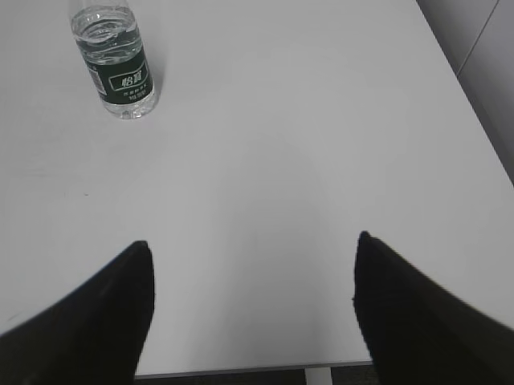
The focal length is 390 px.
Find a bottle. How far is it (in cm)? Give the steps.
Location: (104, 26)
Edges: (86, 63), (142, 48)
Apparent size = √((142 - 86)² + (63 - 48)²) = 58 px
Actual size ≈ 5.6 cm
Distance from the camera = focal length × actual size / apparent size = 390 × 5.6 / 58 = 37.7 cm
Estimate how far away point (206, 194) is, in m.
0.394
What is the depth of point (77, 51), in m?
0.516
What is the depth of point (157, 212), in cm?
38.1
